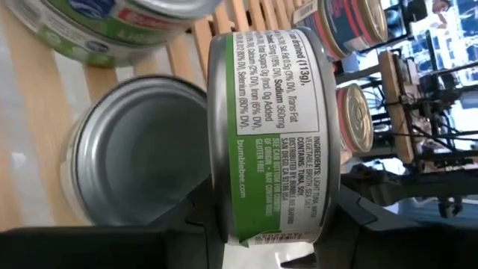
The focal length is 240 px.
The overall length of the green-labelled can at (272, 134) works out to 7 cm.
The real width of the green-labelled can at (272, 134) is roughly 3 cm.
The z-distance from the camera to the green-labelled can at (272, 134) is 6 cm.
